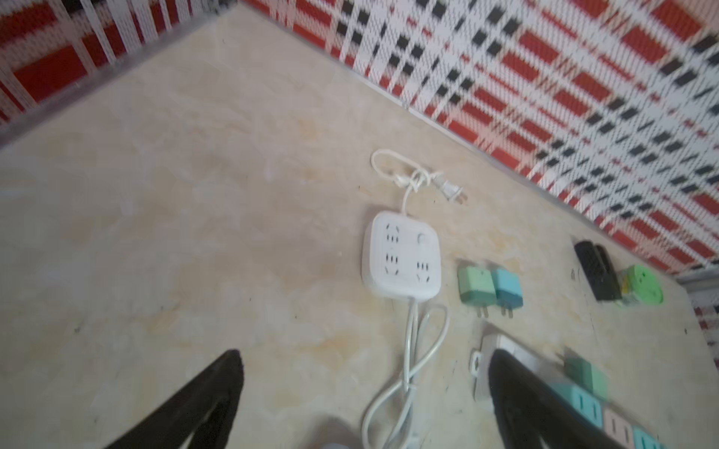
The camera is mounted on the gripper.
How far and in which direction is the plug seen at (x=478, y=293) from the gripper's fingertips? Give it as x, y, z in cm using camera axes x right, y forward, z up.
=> (14.9, 23.7, -3.7)
